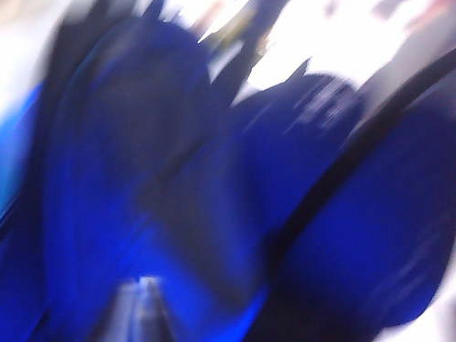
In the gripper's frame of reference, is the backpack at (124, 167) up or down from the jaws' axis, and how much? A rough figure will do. Down by 6 inches.
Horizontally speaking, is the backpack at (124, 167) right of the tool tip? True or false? False.
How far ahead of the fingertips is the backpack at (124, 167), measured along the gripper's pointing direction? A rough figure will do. 11 inches.
